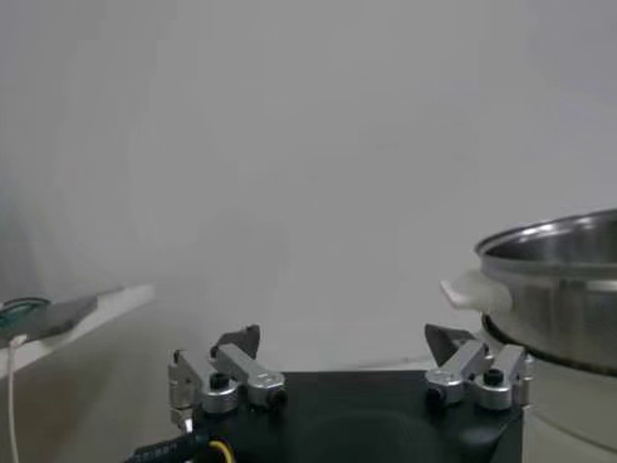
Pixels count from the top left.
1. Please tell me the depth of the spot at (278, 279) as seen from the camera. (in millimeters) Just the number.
698
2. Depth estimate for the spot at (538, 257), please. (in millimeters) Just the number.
442
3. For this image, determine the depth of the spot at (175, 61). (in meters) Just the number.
0.683
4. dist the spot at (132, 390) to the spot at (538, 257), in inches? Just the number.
27.2
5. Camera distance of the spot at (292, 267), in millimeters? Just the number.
693
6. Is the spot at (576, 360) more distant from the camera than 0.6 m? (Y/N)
N.
